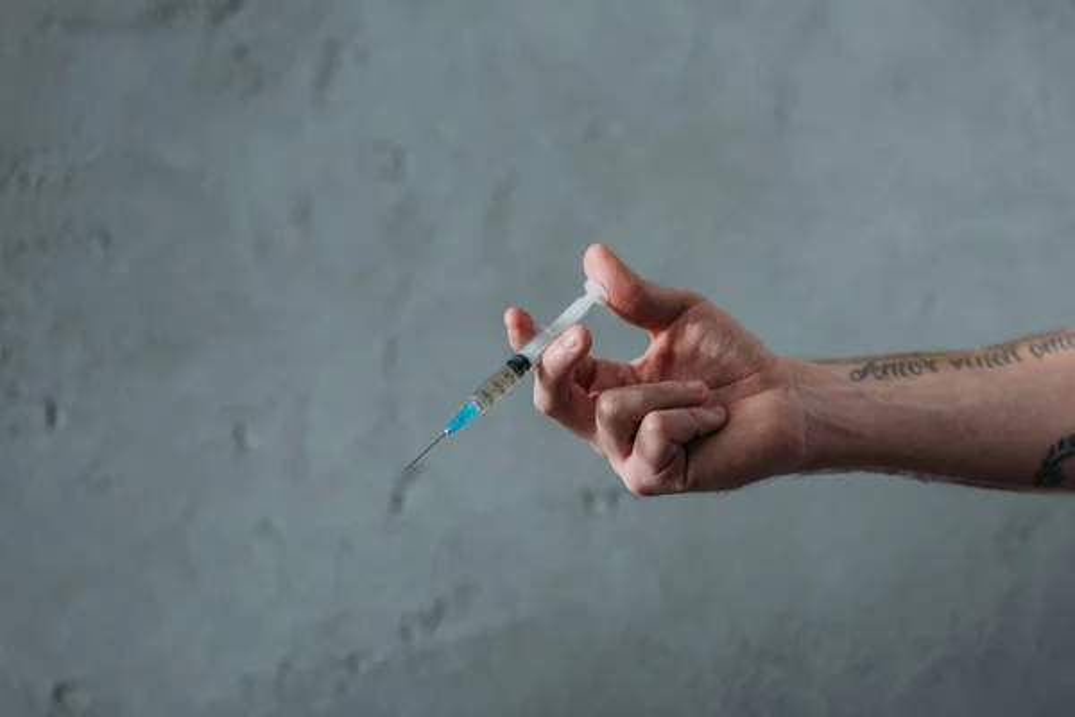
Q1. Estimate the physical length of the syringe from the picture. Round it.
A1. approximately 0.14 m

